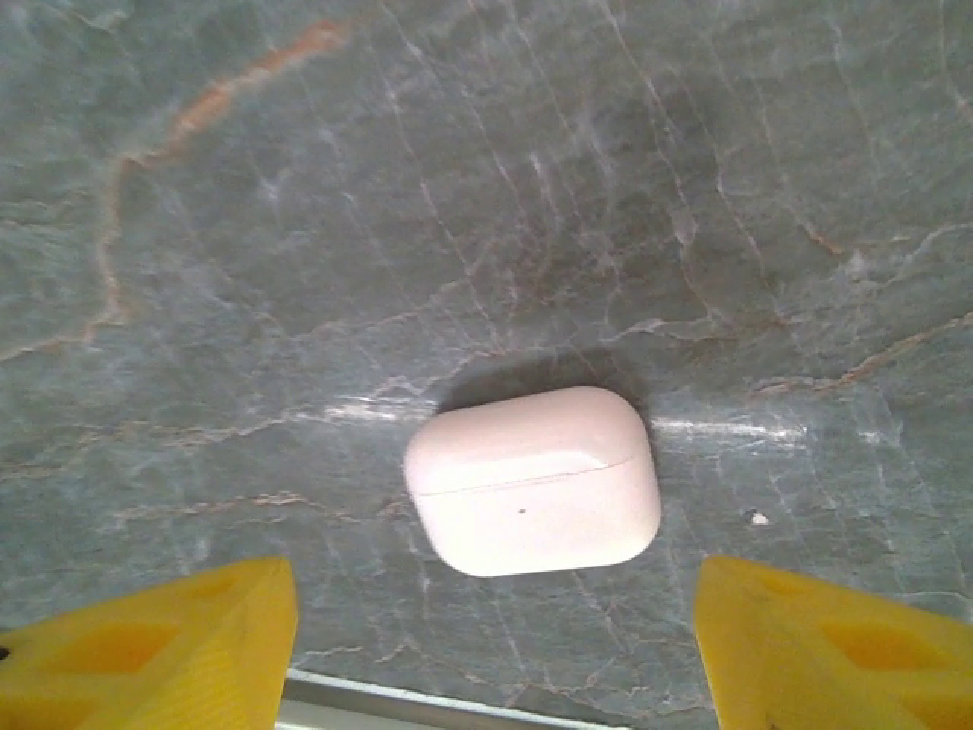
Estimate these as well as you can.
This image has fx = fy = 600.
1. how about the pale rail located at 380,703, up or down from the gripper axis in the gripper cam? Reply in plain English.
Seen from the hand camera, aiming at the pale rail located at 380,703 calls for a shift down.
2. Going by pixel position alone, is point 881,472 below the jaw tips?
No.
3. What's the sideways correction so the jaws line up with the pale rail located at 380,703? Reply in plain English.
Centering the tool tip on the pale rail located at 380,703 calls for a sideways translation of 38 mm to the left.
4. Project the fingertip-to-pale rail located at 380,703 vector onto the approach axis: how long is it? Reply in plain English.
For the fingertips to be even with the pale rail located at 380,703, the arm must advance 59 mm.
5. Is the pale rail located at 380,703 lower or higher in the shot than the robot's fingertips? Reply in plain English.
The pale rail located at 380,703 is lower in the shot.
